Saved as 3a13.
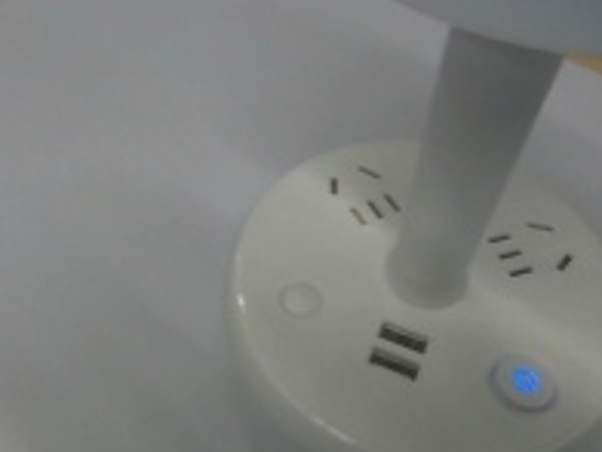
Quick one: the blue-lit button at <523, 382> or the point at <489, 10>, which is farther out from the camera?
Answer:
As for the point at <489, 10> and the blue-lit button at <523, 382>, the farther away is the blue-lit button at <523, 382>.
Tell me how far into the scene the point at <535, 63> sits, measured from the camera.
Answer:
The estimated depth of the point at <535, 63> from the camera is 13.2 cm.
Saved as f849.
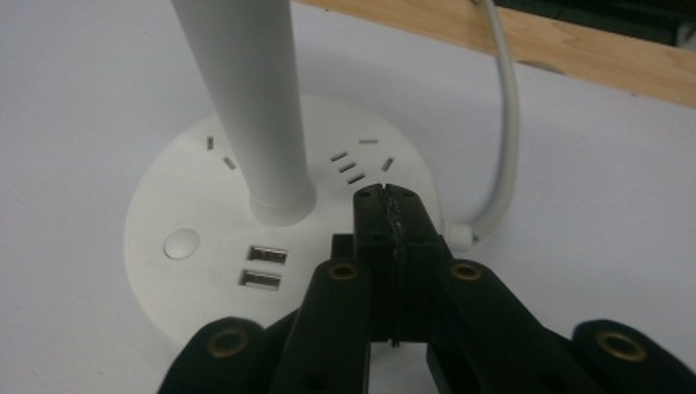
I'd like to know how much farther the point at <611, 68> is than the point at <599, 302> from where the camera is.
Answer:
The point at <611, 68> sits deeper in the scene than the point at <599, 302>, by 11.5 cm.
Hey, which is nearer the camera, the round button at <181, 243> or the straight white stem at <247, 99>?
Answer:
Between the round button at <181, 243> and the straight white stem at <247, 99>, the one more in the foreground is the straight white stem.
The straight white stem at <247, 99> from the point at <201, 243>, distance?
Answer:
Going straight from the straight white stem at <247, 99> to the point at <201, 243> covers 6.2 cm.
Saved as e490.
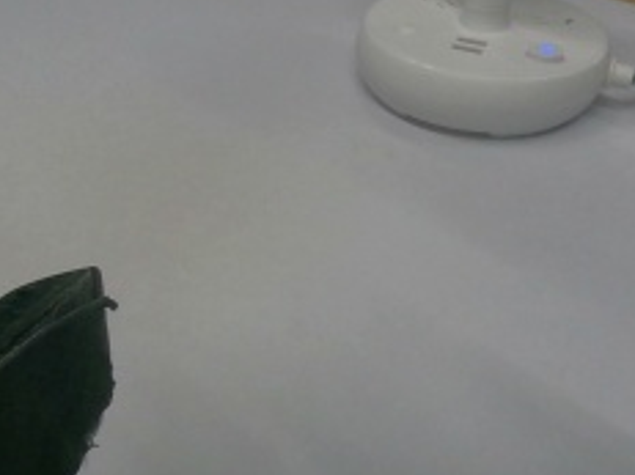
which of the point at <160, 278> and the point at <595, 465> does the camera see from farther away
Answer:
Between the point at <160, 278> and the point at <595, 465>, the one lying at greater depth is the point at <160, 278>.
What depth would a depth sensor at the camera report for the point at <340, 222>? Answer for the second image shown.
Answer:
Along the camera's viewing axis, the point at <340, 222> is 12.6 cm out.
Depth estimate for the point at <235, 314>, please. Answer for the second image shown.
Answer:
The estimated depth of the point at <235, 314> from the camera is 11.0 cm.
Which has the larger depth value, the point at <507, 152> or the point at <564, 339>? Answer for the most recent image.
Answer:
Of the point at <507, 152> and the point at <564, 339>, the one sitting further away is the point at <507, 152>.
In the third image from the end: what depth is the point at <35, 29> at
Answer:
The estimated depth of the point at <35, 29> from the camera is 31.2 cm.
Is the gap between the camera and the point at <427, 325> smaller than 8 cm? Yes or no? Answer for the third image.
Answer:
No
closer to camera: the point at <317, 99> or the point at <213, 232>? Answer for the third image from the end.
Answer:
Between the point at <317, 99> and the point at <213, 232>, the one more in the foreground is the point at <213, 232>.
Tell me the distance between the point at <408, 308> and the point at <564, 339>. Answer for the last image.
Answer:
In the real scene, the point at <408, 308> and the point at <564, 339> are separated by 4.8 cm, point to point.
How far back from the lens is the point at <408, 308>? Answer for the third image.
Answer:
The camera sees the point at <408, 308> at a depth of 18.8 cm.
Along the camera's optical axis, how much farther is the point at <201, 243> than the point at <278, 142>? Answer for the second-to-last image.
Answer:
Along the optical axis, the point at <201, 243> lies beyond the point at <278, 142> by 2.7 cm.
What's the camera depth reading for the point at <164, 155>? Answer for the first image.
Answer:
Relative to the camera, the point at <164, 155> sits at a depth of 26.6 cm.
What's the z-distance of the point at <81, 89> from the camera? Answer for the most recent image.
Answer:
The point at <81, 89> is at a depth of 29.7 cm.
